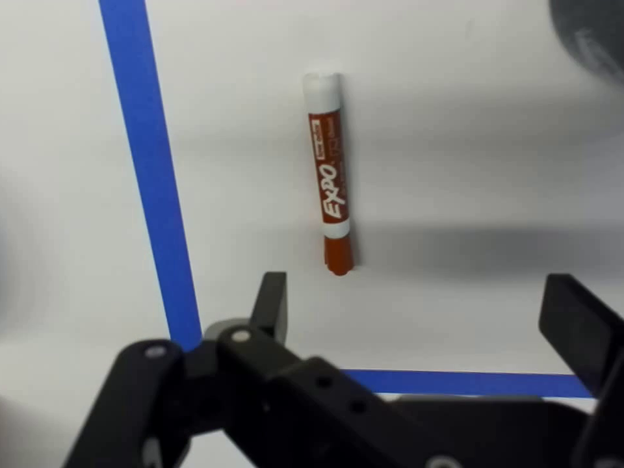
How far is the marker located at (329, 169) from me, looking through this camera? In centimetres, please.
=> It's about 26.7 centimetres away.
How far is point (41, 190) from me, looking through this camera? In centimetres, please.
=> It's about 30.2 centimetres away.
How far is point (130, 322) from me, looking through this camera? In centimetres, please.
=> It's about 35.0 centimetres away.
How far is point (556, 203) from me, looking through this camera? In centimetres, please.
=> It's about 28.2 centimetres away.
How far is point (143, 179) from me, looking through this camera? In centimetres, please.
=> It's about 29.2 centimetres away.
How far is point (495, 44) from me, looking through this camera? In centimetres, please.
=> It's about 24.1 centimetres away.
